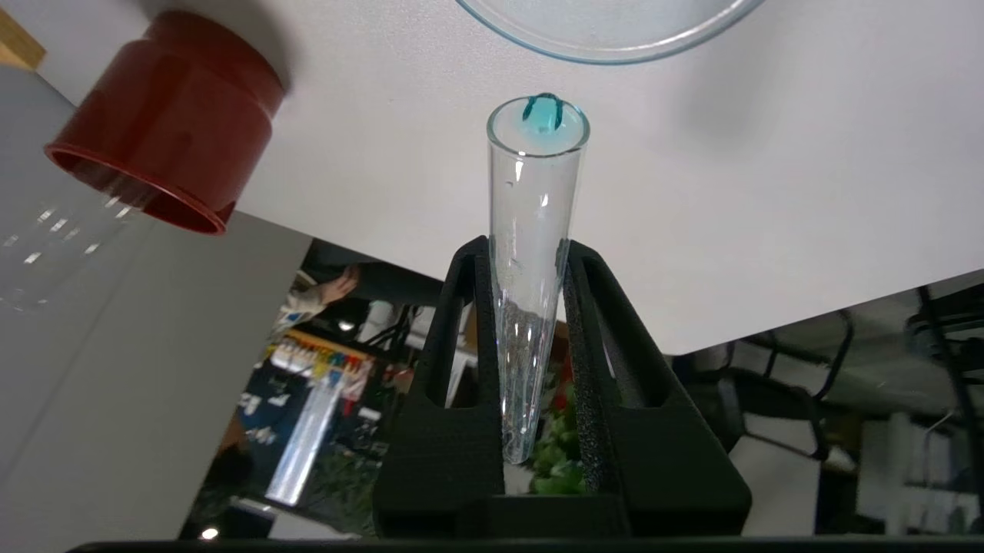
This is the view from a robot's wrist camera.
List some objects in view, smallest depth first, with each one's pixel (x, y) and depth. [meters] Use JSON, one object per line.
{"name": "dark red container", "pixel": [185, 110], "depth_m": 0.231}
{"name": "black chair", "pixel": [723, 396], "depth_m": 1.850}

